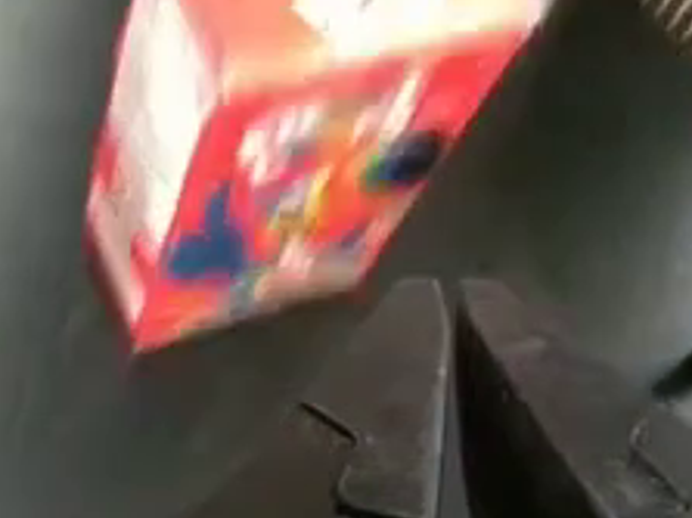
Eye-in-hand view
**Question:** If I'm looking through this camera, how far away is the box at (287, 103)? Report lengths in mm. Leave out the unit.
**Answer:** 198

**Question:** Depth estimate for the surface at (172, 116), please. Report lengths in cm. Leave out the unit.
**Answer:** 20.9

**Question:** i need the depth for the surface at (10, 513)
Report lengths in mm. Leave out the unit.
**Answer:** 249

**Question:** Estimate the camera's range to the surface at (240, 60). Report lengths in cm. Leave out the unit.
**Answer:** 18.5

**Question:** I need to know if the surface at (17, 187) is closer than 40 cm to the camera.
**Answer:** Yes.

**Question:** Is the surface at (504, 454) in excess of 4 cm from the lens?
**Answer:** Yes.

